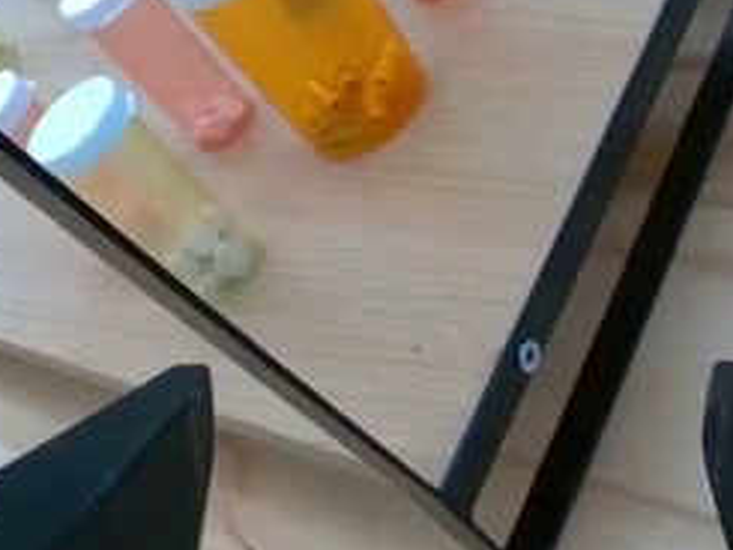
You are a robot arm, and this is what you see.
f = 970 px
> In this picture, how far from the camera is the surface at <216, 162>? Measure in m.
0.291
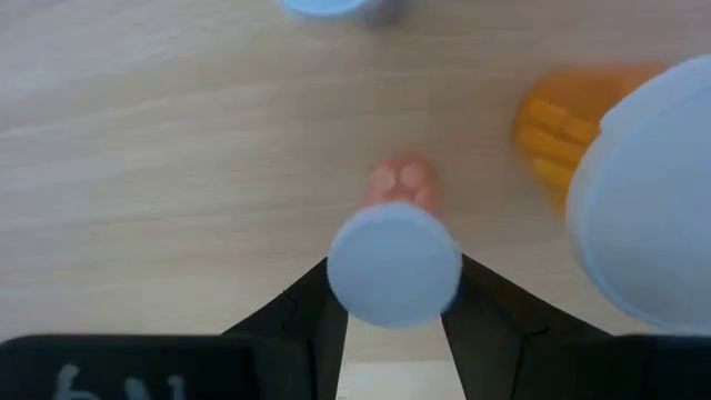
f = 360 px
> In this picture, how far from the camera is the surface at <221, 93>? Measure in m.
0.141
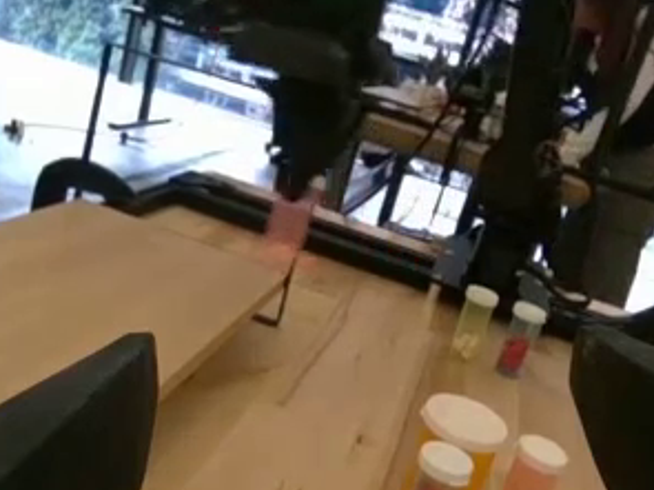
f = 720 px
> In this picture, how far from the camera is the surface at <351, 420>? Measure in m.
0.482
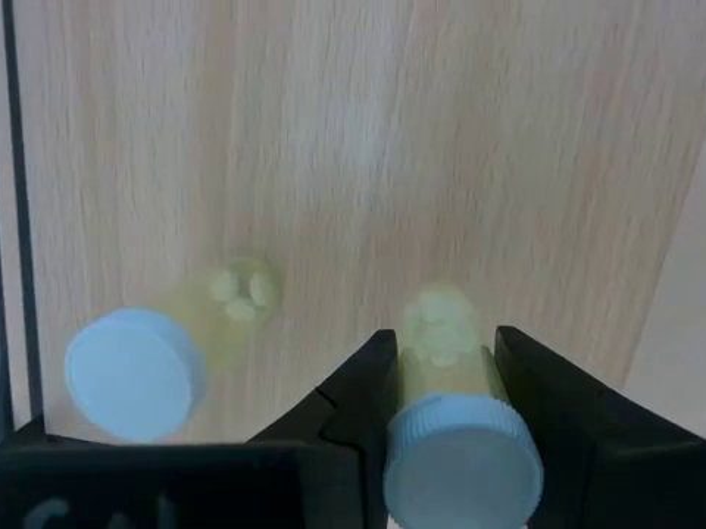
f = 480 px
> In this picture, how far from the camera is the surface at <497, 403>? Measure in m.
0.070
